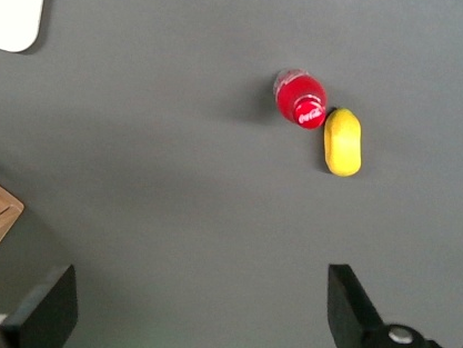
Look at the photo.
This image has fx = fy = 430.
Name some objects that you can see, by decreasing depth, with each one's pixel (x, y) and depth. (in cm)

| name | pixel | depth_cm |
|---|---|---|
| yellow sponge | [342, 129] | 50.3 |
| red Coca-Cola bottle | [300, 97] | 38.9 |

